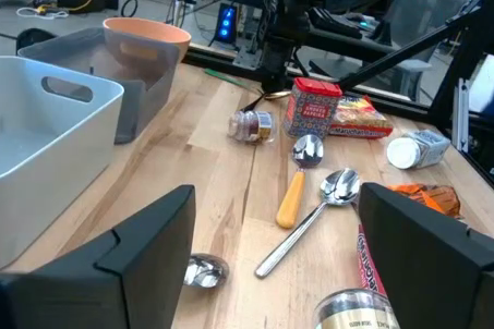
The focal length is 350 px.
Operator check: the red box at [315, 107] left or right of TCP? Right.
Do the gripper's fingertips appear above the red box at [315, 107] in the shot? No.
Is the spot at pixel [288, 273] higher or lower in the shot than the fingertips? Lower.
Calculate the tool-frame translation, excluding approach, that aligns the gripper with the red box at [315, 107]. Right: 9 cm / down: 8 cm.
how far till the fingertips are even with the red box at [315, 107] 40 cm.
